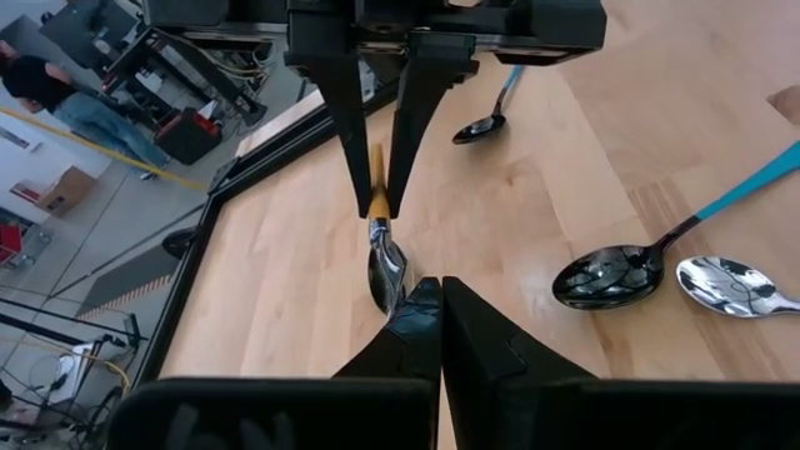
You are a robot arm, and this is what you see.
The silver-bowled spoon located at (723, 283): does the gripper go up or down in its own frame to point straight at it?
Down.
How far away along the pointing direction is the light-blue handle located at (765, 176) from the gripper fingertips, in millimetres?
Roughly 122 millimetres.
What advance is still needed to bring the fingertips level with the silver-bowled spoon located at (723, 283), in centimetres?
Roughly 8 centimetres.
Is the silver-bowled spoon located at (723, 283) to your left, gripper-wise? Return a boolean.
False
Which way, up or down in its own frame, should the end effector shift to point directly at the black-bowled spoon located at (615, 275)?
Down.
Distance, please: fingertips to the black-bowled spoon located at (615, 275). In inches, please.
Roughly 6 inches.
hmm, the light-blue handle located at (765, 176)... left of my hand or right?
Right.
